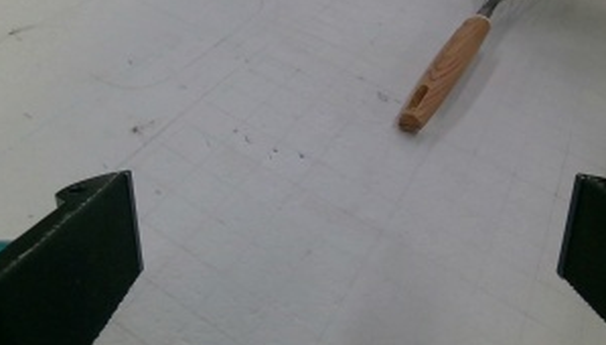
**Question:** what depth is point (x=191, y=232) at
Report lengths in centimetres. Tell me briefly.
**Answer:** The distance from the camera to point (x=191, y=232) is 20.0 cm.

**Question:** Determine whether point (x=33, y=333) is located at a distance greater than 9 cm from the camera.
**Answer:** no

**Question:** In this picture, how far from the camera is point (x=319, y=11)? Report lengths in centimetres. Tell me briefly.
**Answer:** Point (x=319, y=11) sits 34.1 cm from the camera.

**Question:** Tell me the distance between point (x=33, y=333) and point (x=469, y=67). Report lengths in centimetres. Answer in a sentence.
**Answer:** Taking depth into account, point (x=33, y=333) and point (x=469, y=67) are 31.8 cm apart.

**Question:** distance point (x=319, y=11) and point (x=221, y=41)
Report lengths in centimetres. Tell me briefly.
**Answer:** The distance of point (x=319, y=11) from point (x=221, y=41) is about 8.8 cm.

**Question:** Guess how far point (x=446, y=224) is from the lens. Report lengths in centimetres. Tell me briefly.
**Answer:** By my estimate, point (x=446, y=224) is 22.3 cm from the camera.

